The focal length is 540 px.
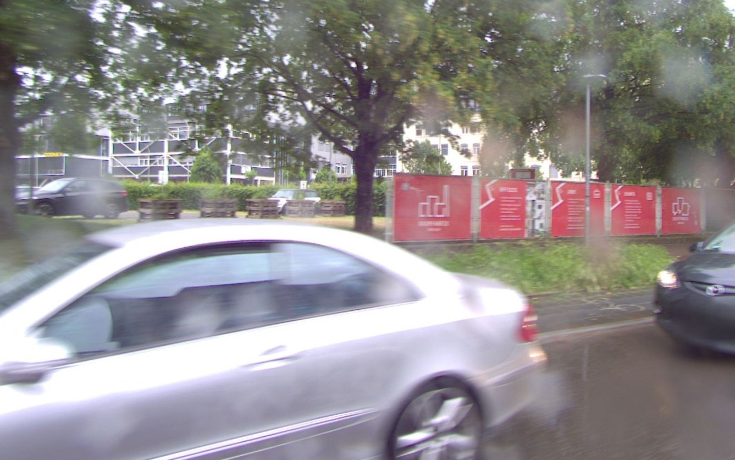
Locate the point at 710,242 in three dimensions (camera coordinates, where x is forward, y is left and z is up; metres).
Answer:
(5.50, -3.40, -0.12)

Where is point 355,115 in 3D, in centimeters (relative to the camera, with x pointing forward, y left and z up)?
(1483, 34, 305)

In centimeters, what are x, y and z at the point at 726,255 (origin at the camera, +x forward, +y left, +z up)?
(537, -347, -22)

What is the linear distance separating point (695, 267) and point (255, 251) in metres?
4.84

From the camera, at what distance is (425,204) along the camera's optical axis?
490 inches

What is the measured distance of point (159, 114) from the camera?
17.8 metres

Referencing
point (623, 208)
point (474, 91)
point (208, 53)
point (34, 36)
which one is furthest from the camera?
point (623, 208)

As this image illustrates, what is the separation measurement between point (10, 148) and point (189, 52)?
5.78 metres

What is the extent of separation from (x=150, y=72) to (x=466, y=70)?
888 centimetres

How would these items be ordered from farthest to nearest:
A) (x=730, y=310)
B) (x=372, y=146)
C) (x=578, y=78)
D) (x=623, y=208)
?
(x=578, y=78), (x=623, y=208), (x=372, y=146), (x=730, y=310)

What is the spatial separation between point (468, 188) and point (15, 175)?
388 inches

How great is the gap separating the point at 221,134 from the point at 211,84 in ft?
5.31

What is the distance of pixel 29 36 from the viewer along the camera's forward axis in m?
5.63

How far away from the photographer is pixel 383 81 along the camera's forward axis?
12.4 m

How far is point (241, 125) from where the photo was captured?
61.7 ft

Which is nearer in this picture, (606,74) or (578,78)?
(606,74)

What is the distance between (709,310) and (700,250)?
0.55 m

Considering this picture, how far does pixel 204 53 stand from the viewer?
710cm

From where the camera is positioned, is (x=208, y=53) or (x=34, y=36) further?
(x=208, y=53)

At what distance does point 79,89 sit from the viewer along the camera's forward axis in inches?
521

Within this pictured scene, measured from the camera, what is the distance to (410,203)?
1220 cm

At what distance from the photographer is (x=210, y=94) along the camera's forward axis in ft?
49.8

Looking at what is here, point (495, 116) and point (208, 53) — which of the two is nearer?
point (208, 53)
